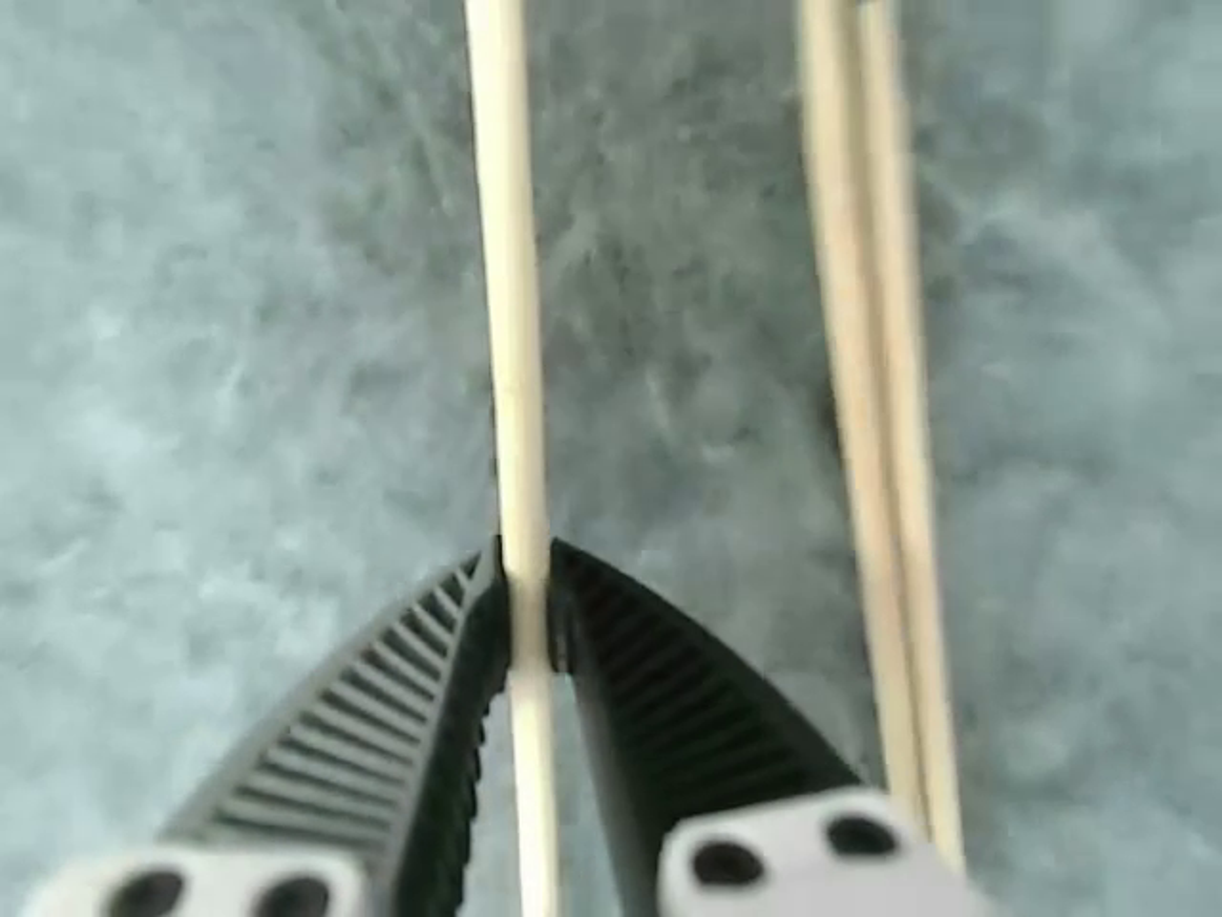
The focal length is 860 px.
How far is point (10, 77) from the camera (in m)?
0.121
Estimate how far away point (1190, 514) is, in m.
0.145
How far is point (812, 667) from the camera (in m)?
0.153
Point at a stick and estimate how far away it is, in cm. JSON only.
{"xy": [520, 476], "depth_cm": 12.2}
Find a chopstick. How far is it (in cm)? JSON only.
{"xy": [854, 138], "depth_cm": 12.5}
